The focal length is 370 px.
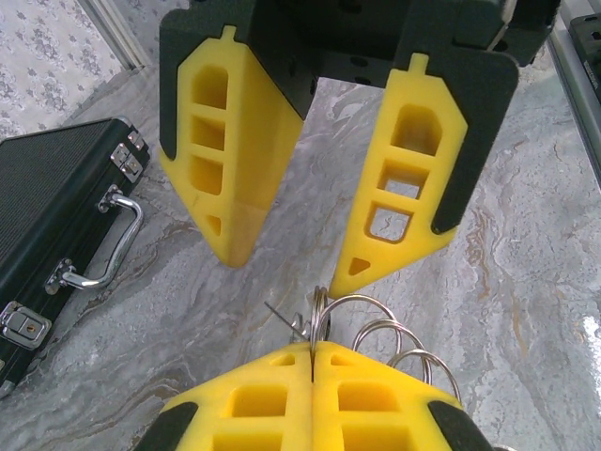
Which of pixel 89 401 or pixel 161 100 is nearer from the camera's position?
pixel 161 100

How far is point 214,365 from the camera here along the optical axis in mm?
260

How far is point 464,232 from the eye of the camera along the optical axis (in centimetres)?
26.9

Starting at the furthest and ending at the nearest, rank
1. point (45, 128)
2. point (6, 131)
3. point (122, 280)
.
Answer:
point (45, 128) > point (6, 131) > point (122, 280)

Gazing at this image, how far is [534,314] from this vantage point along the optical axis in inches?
8.65

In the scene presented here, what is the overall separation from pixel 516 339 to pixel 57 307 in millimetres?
364

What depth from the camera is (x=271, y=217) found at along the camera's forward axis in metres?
0.337

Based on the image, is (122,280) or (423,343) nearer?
(423,343)

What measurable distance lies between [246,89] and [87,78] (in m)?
0.761

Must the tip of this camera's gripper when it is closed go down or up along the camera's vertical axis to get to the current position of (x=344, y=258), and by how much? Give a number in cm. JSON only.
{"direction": "up", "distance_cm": 2.6}

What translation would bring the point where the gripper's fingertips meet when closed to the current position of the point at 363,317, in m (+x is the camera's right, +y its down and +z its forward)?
(0.039, 0.027, 0.157)

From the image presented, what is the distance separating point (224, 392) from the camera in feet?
0.221

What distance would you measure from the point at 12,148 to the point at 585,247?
0.591 meters

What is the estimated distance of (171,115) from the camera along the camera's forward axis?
0.329 feet

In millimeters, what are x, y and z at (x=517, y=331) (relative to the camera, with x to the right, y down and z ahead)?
(126, 62, 216)

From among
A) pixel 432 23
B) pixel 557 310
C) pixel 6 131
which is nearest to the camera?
pixel 432 23

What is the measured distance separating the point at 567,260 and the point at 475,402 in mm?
111

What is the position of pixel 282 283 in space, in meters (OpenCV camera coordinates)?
(-0.018, 0.044, 0.288)

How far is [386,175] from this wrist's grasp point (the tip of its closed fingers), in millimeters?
52

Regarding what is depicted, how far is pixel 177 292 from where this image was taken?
313 millimetres

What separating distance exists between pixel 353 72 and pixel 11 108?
0.658 meters

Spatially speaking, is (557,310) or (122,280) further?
(122,280)

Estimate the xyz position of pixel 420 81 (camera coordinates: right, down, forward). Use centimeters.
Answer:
(2.5, -3.1, 8.0)

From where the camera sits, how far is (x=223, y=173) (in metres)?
0.101

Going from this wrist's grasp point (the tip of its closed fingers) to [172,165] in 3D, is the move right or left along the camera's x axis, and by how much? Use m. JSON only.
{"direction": "left", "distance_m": 0.039}

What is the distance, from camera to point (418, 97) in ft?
0.265

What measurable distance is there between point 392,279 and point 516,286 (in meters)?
0.078
